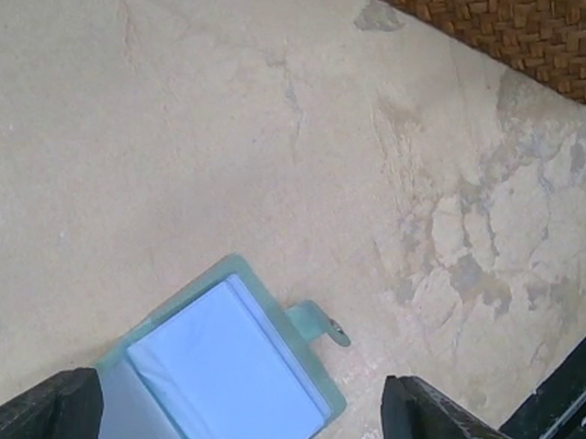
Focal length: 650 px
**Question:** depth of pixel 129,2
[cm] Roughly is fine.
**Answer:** That's 35 centimetres.

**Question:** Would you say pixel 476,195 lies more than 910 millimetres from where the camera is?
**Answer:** no

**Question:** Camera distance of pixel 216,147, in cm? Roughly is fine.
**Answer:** Its depth is about 36 centimetres.

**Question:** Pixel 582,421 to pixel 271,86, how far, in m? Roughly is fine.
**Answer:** Straight line: 0.29 metres.

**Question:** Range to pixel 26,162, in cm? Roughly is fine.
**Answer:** 32 centimetres.

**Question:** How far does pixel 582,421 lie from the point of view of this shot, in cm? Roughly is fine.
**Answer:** About 41 centimetres from the camera.

